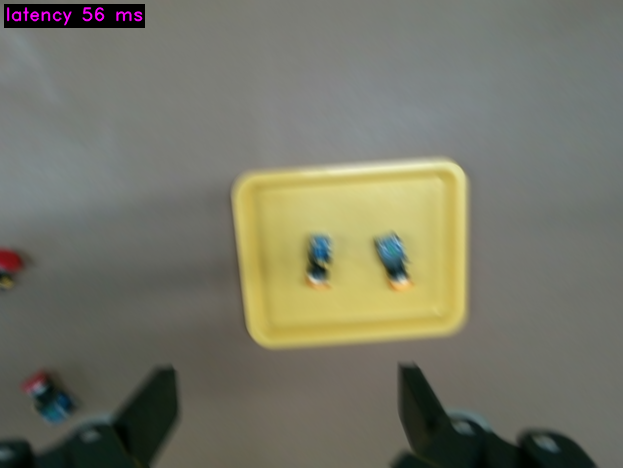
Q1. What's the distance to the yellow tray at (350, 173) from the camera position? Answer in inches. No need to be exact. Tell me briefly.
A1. The depth is 21 in.

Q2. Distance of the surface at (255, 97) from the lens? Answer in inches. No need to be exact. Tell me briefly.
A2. Approximately 21 in.

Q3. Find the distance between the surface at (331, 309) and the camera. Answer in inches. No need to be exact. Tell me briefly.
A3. That's 24 in.

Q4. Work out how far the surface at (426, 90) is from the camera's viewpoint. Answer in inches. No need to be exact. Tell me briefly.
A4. It's 21 in away.

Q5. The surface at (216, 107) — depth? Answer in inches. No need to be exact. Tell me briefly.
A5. The surface at (216, 107) sits about 21 in away.

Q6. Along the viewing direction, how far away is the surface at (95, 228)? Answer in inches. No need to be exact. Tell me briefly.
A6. I'd say 22 in.

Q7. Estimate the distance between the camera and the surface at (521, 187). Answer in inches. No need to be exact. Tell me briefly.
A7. The surface at (521, 187) sits about 22 in away.

